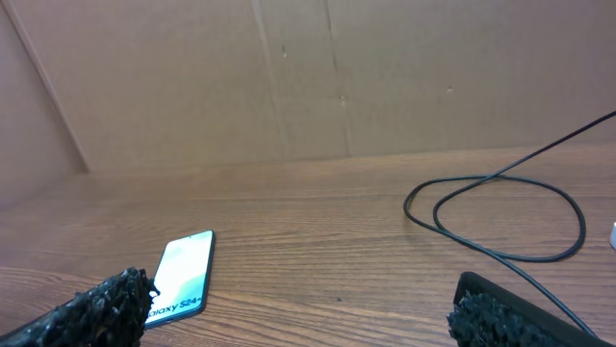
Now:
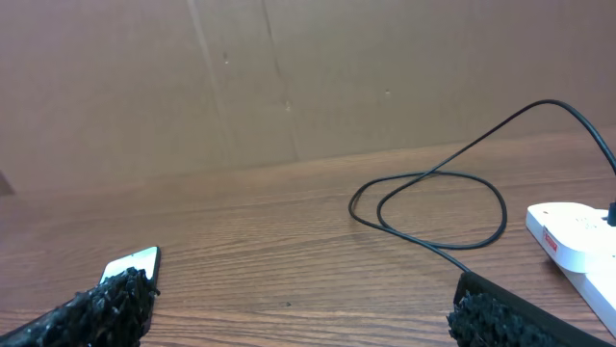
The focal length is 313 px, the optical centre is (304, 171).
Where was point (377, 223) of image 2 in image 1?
[434, 225]
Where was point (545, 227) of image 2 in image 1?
out of view
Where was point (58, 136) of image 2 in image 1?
[127, 122]
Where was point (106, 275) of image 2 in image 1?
[167, 253]
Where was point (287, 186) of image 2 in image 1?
[338, 181]
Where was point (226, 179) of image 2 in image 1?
[278, 171]
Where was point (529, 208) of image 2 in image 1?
[615, 223]
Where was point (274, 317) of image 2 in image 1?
[325, 311]
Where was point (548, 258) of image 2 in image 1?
out of view
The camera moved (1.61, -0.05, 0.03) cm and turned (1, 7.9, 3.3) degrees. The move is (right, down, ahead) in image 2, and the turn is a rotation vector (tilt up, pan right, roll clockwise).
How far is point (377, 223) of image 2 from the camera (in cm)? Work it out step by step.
In image 1: (434, 225)
Lens distortion: small
Corrected for the turn = (434, 225) rotated by (-1, -7.9, -3.3) degrees = (389, 222)
Shift in x = 389 - 377 = 12 px
Pixels from centre = 389 - 304 = 85 px
Depth = (focal length × move right - pixels from centre × move ahead) / shift = (313 × 1.61 - 85 × 0.03) / 12 = (503.93 - 2.55) / 12 = 501.38 / 12 = 41.8 cm
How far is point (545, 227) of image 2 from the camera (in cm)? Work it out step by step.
In image 1: out of view, so can't triangulate
Depth by eye ≈ 30.5 cm
